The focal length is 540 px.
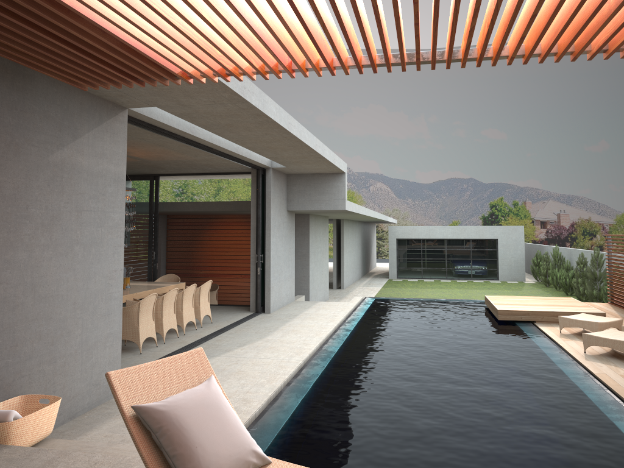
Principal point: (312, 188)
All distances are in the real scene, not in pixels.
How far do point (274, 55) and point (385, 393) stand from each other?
4.14 meters

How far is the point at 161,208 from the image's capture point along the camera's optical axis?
1426 cm

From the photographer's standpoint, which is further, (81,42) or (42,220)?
(42,220)

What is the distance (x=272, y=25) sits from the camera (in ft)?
11.0

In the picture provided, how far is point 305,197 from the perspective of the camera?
531 inches

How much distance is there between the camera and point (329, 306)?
42.9 feet

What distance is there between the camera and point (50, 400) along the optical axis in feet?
14.9

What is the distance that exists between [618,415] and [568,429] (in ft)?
2.52

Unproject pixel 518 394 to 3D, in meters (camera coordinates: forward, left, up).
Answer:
(6.08, -2.34, -2.32)

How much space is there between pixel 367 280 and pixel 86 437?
23.1 metres

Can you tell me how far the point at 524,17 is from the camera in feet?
10.9

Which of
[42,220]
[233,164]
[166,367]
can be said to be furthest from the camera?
[233,164]

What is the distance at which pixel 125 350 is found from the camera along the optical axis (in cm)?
820

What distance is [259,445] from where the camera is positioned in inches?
182

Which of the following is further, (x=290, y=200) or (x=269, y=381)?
(x=290, y=200)

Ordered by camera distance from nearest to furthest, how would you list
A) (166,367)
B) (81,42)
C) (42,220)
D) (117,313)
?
(166,367)
(81,42)
(42,220)
(117,313)

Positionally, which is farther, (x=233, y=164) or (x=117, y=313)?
(x=233, y=164)

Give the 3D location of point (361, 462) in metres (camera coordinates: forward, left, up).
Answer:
(4.30, -0.39, -2.18)

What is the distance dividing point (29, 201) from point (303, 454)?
3.20m

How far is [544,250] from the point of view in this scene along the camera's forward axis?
27362mm

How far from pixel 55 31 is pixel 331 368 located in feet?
18.0

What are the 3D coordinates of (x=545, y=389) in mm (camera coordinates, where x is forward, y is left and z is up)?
(6257, -2708, -2334)

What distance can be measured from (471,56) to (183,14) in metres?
2.13
